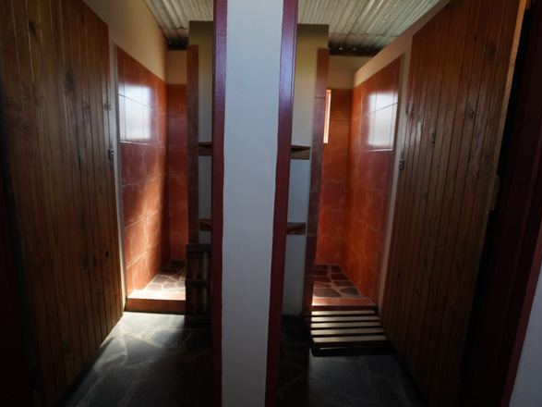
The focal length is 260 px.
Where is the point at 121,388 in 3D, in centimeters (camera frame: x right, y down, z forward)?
(-99, 122, 164)

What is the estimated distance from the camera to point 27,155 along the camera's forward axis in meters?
1.25

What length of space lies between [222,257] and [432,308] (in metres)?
1.45

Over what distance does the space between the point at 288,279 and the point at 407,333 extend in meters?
1.05

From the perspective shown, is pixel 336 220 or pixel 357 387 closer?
pixel 357 387

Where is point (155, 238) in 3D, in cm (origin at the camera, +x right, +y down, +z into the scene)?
(-142, 42, 307)

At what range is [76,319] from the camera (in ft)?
5.34

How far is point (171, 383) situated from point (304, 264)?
4.73ft

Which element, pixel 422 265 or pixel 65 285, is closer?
pixel 65 285

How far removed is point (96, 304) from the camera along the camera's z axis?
1858 mm

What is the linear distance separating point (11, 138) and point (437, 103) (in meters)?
2.43

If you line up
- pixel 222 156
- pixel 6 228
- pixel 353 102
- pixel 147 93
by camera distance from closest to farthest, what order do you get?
pixel 222 156 → pixel 6 228 → pixel 147 93 → pixel 353 102

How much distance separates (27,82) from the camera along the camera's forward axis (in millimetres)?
1243

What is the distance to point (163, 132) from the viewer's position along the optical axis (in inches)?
129

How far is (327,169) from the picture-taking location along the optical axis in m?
3.58

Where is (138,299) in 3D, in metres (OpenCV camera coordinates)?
(-1.30, 0.93, 2.42)

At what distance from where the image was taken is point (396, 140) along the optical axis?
2.39 meters

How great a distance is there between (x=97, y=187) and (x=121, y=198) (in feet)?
1.54

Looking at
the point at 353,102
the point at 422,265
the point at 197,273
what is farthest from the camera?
the point at 353,102

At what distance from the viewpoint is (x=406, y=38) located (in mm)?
2239

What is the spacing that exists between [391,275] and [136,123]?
280 centimetres

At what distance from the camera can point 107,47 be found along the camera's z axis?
76.5 inches

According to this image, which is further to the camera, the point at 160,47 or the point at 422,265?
the point at 160,47
